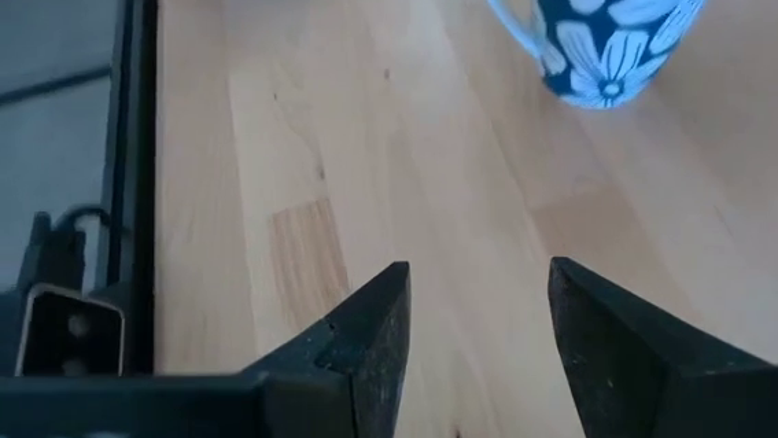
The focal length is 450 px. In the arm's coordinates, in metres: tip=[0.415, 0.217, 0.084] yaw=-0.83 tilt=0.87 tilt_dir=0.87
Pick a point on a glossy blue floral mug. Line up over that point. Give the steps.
Glossy blue floral mug: at (618, 6)
Spot straight below the gripper: (497, 355)
Gap right in the image: about 0.057 m
Gap up in the image: about 0.117 m
Image right, in the arm's axes = (cos(yaw), sin(yaw)) = (cos(-0.83), sin(-0.83)) = (0.675, -0.738)
Image up, in the arm's axes = (-sin(yaw), cos(yaw)) = (0.738, 0.675)
Move = gap right * image right + gap up * image up = 0.057 * (0.675, -0.738) + 0.117 * (0.738, 0.675) = (0.125, 0.037) m
Target = tip + move = (0.415, 0.217) + (0.125, 0.037) = (0.540, 0.254) m
Distance to move = sqrt(0.125^2 + 0.037^2) = 0.130 m
Already lined up (within 0.02 m)? 0.130 >= 0.02, so no
